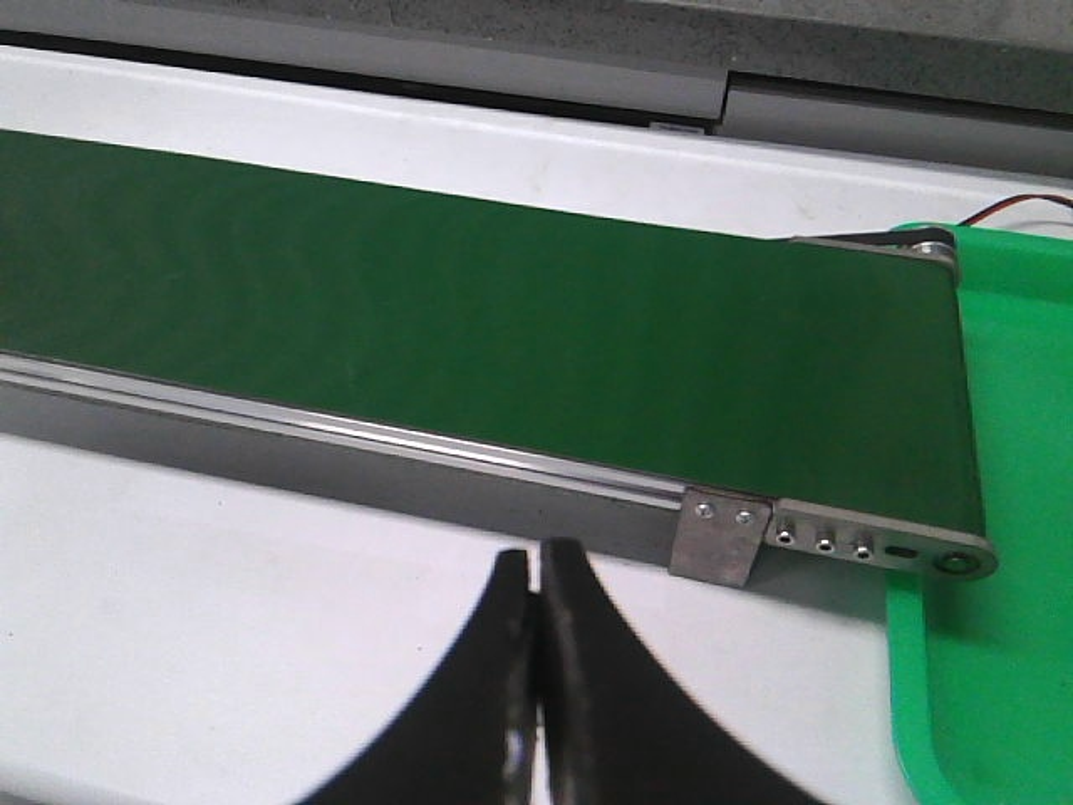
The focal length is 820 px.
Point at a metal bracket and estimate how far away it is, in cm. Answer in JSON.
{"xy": [721, 524], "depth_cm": 32.3}
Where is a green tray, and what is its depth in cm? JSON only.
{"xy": [981, 653], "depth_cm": 34.1}
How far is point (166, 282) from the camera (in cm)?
38.3
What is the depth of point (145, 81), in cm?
61.3
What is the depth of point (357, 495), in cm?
38.4
